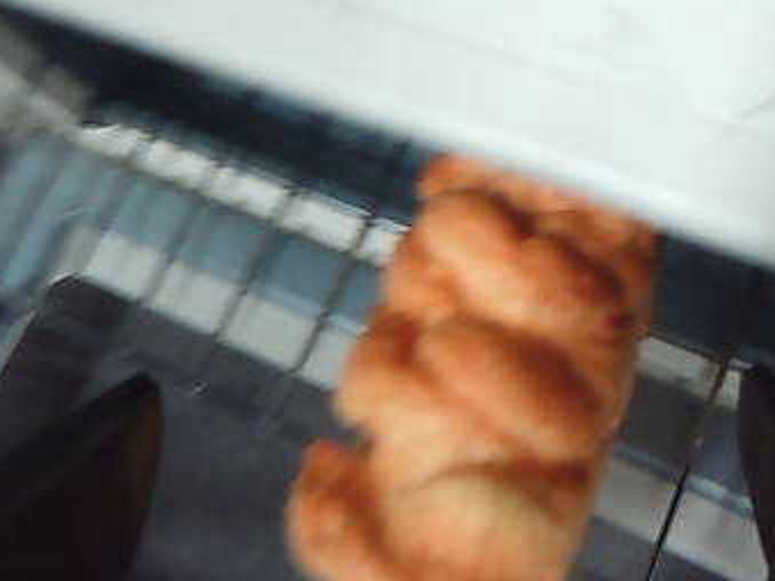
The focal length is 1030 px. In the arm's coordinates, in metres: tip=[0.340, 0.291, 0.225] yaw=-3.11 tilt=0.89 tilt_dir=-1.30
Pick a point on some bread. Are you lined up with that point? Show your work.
Bread: pixel (488, 378)
Spot straight below the gripper: (562, 502)
Error right in the image ~ -0.010 m
Error up in the image ~ 0.020 m
Image right, in the arm's axes = (cos(yaw), sin(yaw)) = (cos(-3.11), sin(-3.11)) = (-1.000, -0.032)
Image up, in the arm's axes = (-sin(yaw), cos(yaw)) = (0.032, -1.000)
Move = error right * image right + error up * image up = -0.010 * (-1.000, -0.032) + 0.020 * (0.032, -1.000) = (0.011, -0.020) m
Goal = tip + move = (0.340, 0.291) + (0.011, -0.020) = (0.351, 0.271) m
Distance to move = sqrt(0.011**2 + (-0.020)**2) = 0.023 m
Lined up (within 0.02 m)? 0.023 >= 0.02, so no
